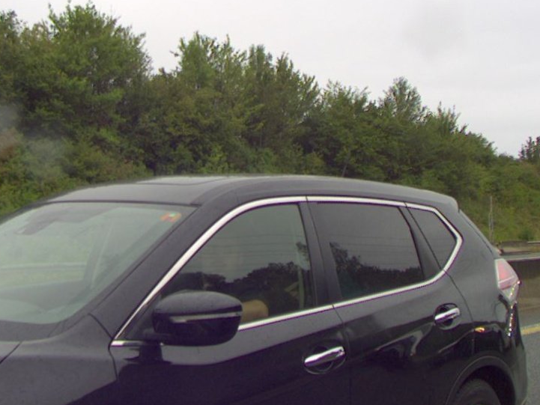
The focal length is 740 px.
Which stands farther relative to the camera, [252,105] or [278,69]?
[278,69]

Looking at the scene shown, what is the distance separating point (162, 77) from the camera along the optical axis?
44765 mm

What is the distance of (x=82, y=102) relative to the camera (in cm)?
4192

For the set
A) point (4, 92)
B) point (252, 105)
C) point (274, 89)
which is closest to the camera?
point (4, 92)

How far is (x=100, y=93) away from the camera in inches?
1598

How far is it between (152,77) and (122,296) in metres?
46.4

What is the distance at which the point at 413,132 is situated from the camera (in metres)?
63.3

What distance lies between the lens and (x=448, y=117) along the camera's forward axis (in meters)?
68.1

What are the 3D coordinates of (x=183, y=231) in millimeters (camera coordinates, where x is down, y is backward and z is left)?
(95, -2493, 295)

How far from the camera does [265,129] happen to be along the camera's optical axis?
170 ft

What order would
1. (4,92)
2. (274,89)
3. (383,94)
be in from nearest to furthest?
(4,92)
(274,89)
(383,94)

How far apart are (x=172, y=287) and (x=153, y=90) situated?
40.6m

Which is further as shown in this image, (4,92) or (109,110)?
(109,110)

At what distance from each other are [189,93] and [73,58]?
346 inches

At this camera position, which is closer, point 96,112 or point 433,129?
point 96,112

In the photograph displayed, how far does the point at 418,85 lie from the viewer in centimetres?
6306

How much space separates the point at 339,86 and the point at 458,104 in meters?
11.9

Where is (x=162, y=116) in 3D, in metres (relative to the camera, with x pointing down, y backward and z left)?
(-4.78, -42.41, 6.22)

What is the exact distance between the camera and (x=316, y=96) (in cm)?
6095

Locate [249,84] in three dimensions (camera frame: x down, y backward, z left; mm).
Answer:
(-7111, -47011, 1452)

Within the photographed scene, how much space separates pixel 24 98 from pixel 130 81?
37.2 ft

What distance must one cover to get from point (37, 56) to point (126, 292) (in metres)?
35.3

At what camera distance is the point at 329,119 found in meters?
57.0
